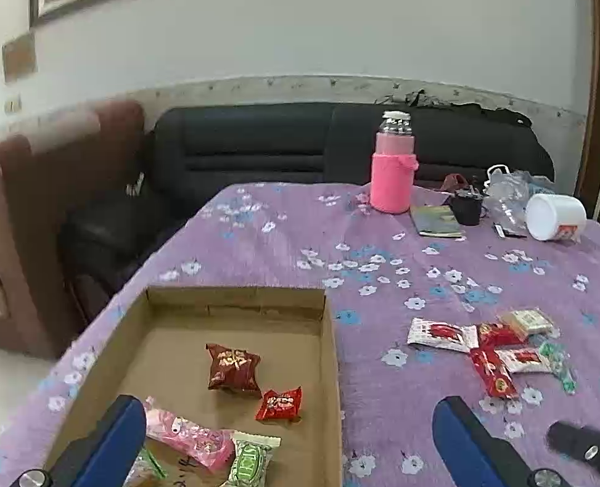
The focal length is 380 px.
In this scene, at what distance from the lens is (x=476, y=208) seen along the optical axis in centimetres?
64.5

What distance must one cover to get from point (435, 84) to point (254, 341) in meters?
1.653

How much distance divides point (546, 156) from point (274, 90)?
130.2cm

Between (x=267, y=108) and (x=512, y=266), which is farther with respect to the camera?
(x=267, y=108)

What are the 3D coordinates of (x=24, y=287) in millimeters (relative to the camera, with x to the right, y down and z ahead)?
(-1006, 127, 1116)

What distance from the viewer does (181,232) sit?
0.608m

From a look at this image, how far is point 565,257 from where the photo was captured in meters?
0.543

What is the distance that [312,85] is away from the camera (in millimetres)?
1684

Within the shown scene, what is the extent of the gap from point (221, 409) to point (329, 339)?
115mm

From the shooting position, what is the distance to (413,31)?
151.8 cm

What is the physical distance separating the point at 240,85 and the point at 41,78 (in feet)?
4.184

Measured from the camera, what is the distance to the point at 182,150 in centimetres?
161.8

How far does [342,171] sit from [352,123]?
222 mm

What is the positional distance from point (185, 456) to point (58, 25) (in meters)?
2.368

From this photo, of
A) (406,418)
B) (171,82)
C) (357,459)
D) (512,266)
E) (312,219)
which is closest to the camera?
(357,459)

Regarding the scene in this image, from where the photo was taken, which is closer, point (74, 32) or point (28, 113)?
point (74, 32)

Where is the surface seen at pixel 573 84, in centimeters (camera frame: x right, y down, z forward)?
(140.0, -88.0, 146.4)

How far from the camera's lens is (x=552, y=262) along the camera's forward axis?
529 millimetres

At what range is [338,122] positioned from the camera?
155.5 cm

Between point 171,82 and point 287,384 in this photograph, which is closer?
point 287,384

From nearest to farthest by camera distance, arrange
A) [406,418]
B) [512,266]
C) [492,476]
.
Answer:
[492,476], [406,418], [512,266]

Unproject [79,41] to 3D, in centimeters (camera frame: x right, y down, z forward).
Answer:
(-120.1, -117.9, 164.4)

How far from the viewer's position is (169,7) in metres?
1.559
